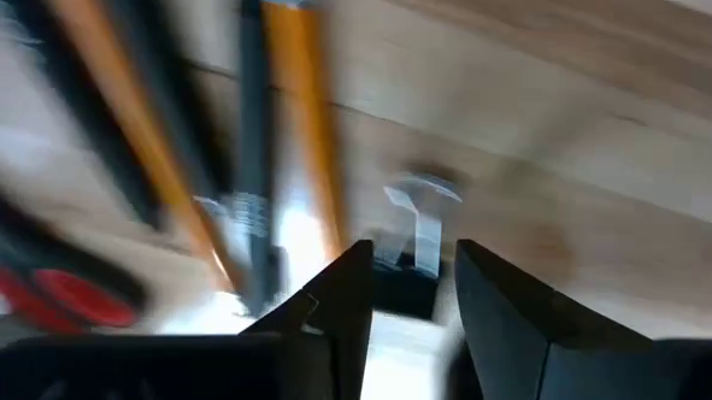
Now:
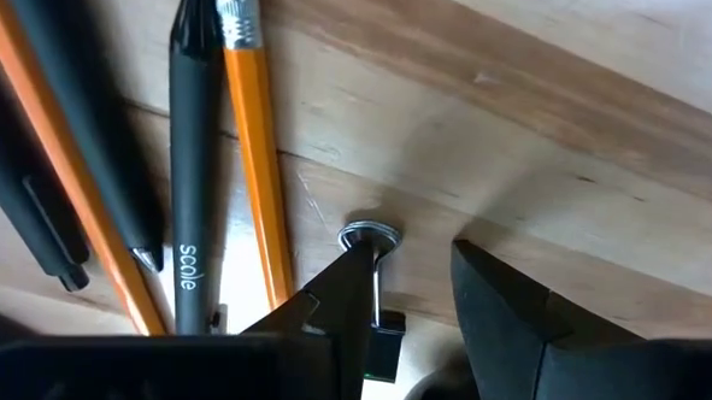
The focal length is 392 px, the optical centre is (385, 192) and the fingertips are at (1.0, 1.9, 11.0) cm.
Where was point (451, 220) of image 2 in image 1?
[493, 165]
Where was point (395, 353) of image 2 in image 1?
[431, 299]
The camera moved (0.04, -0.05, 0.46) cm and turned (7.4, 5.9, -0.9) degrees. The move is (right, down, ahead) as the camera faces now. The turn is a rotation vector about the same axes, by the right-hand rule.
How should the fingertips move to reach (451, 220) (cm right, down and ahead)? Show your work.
In image 1: (493, 165)
Lens distortion: small
Corrected for the turn = (493, 165) rotated by (-7.4, -5.9, 0.9) degrees = (451, 217)
Disparity in y = 217 - 220 = -3 px, too small to triangulate
Depth by eye ≈ 9.8 cm
Right of the camera = (x - centre x) × depth / focal length = (451 - 385) × 9.8 / 392 = 1.7 cm
Down from the camera = (y - centre y) × depth / focal length = (220 - 192) × 9.8 / 392 = 0.7 cm
From the fingertips = (right, down, depth) - fingertips = (1.7, 0.7, 9.8) - (1.0, 1.9, 11.0) = (0.7, -1.2, -1.2) cm
Between the fingers? maybe
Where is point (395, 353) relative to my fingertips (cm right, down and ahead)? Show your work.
In image 1: (431, 299)
Lens distortion: small
Corrected for the turn = (431, 299) rotated by (-7.4, -5.9, 0.9) degrees = (389, 355)
Disparity in x = 389 - 395 = -6 px, too small to triangulate
Depth by eye ≈ 12.3 cm
Right of the camera = (x - centre x) × depth / focal length = (395 - 385) × 12.3 / 392 = 0.3 cm
Down from the camera = (y - centre y) × depth / focal length = (353 - 192) × 12.3 / 392 = 5.1 cm
From the fingertips = (right, down, depth) - fingertips = (0.3, 5.1, 12.3) - (1.0, 1.9, 11.0) = (-0.7, 3.2, 1.3) cm
Between the fingers? no
